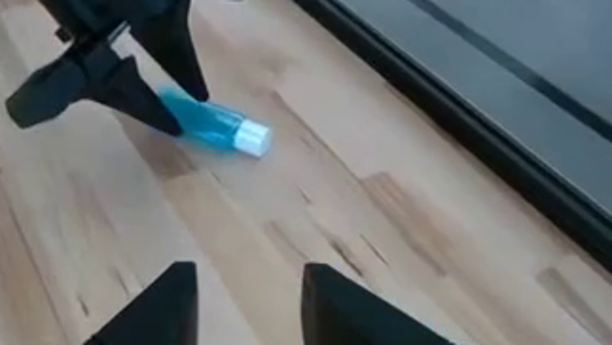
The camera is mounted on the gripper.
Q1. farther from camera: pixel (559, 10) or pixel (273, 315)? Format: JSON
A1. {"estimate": "pixel (559, 10)"}

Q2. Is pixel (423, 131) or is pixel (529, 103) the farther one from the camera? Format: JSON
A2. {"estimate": "pixel (529, 103)"}

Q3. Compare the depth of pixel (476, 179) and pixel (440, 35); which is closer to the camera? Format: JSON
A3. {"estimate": "pixel (476, 179)"}

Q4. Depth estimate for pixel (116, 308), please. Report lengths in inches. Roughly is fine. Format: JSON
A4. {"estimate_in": 14}

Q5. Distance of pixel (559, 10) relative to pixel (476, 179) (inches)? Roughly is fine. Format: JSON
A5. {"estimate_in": 95}

